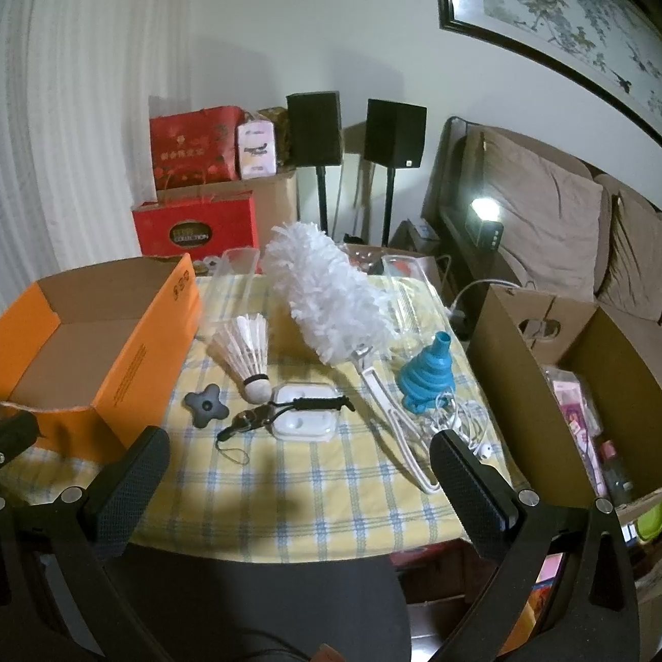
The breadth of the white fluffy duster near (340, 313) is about 7 cm.
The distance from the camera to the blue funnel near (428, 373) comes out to 29 cm.
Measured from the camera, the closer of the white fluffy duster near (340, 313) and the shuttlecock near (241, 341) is the white fluffy duster.
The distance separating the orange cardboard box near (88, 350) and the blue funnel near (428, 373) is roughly 43 cm.
